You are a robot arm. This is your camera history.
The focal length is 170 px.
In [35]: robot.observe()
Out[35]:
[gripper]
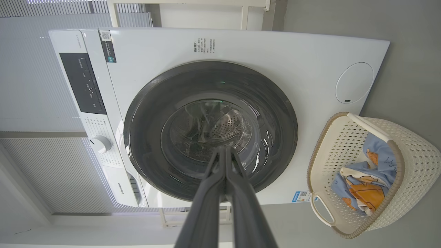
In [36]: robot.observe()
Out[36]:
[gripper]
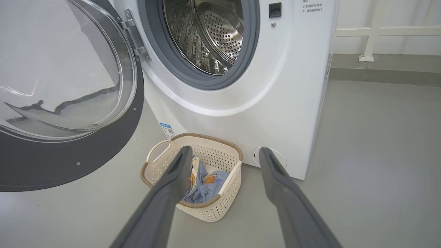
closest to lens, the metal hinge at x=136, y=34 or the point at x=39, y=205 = metal hinge at x=136, y=34
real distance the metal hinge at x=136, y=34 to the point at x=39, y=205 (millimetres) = 782
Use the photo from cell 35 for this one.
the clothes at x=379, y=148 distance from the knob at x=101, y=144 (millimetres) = 708
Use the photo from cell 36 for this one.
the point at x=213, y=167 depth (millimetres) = 621
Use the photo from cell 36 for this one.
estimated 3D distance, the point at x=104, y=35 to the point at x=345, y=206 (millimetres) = 763
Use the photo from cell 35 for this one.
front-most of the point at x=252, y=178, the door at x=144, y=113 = door at x=144, y=113
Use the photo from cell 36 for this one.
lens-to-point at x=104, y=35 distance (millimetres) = 428
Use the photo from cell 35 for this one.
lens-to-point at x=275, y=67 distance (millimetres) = 403
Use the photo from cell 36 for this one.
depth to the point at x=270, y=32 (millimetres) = 318
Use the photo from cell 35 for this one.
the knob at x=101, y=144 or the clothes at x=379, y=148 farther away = knob
